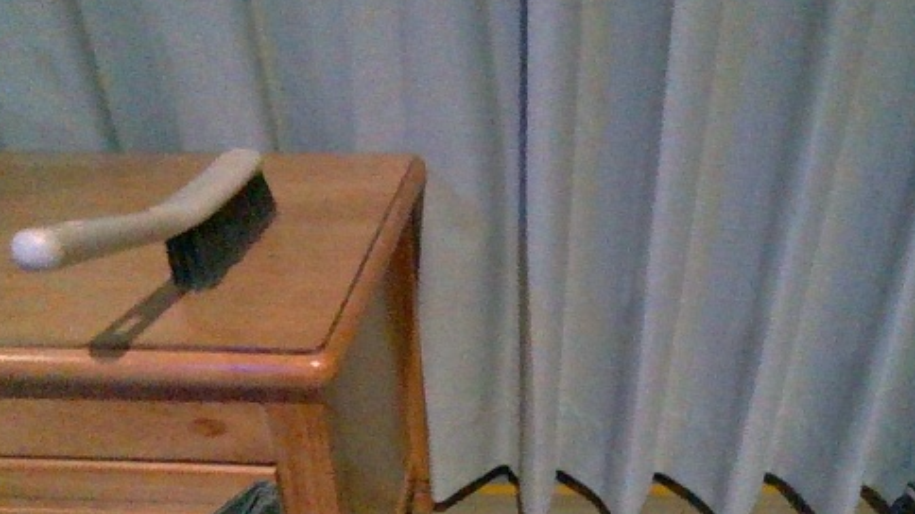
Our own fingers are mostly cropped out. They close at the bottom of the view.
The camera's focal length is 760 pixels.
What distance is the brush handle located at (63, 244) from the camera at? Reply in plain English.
Depth: 400 millimetres.

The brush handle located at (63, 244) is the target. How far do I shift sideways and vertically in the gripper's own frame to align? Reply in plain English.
It's 254 millimetres to the left and 85 millimetres down in the gripper's frame.

